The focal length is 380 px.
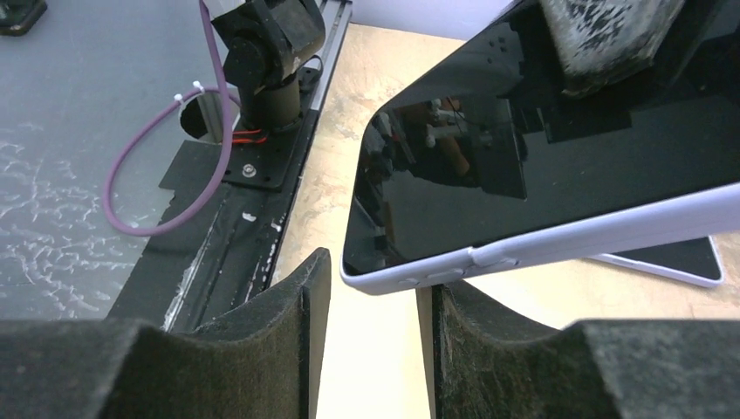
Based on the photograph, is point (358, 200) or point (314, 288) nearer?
point (314, 288)

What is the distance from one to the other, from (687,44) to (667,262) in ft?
1.259

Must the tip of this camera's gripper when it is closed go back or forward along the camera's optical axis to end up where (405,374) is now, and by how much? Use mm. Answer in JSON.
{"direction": "forward", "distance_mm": 146}

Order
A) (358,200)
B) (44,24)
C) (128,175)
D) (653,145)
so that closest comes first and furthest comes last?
1. (653,145)
2. (358,200)
3. (128,175)
4. (44,24)

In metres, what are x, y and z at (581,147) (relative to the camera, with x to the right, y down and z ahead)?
(0.039, -0.013, 0.072)

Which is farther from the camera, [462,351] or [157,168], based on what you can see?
[157,168]

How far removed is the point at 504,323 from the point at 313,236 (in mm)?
298

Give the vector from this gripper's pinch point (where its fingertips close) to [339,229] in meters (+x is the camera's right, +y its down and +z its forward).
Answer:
(-0.034, -0.002, 0.217)

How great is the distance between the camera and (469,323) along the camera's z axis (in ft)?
0.243

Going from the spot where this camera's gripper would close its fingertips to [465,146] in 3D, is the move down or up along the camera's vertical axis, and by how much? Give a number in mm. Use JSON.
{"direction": "up", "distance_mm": 33}

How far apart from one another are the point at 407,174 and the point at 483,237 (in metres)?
0.041

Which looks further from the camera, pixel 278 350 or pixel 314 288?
pixel 314 288

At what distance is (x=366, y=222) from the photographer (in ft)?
0.413

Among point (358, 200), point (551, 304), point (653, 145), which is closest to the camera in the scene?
point (653, 145)

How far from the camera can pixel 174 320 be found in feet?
0.969

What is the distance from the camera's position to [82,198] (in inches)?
13.80

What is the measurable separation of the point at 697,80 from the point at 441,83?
7.0 centimetres

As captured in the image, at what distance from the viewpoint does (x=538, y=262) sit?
78 millimetres

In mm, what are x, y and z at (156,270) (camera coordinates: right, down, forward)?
(-186, 46, 316)

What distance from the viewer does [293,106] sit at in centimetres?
39.9

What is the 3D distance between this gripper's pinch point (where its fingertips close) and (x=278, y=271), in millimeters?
207

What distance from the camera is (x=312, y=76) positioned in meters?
0.476

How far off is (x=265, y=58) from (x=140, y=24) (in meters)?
0.330

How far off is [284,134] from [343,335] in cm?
22.6

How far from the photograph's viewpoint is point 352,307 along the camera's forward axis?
32.2 centimetres

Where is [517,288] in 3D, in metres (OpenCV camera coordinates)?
(0.129, 0.067, 0.347)

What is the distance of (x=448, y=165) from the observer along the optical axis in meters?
0.102
